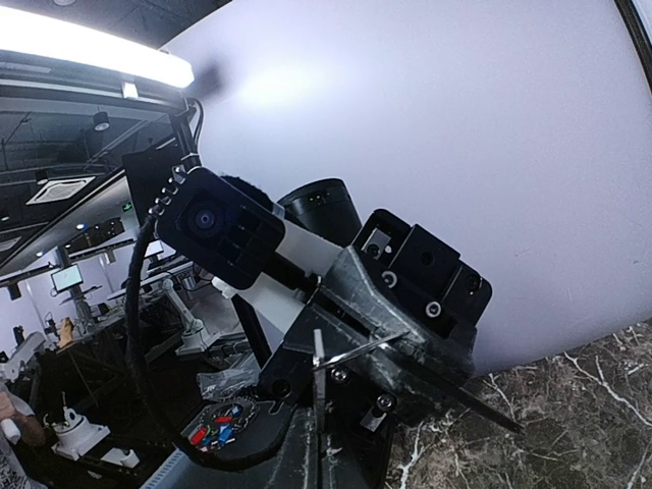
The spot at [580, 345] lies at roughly 584 millimeters from the camera.
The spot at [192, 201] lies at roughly 135 millimeters from the camera.
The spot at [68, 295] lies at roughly 2779 millimeters from the camera.
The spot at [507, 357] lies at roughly 635 millimeters from the camera.
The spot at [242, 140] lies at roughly 706 millimeters from the camera.
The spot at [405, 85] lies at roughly 597 millimeters from the camera.
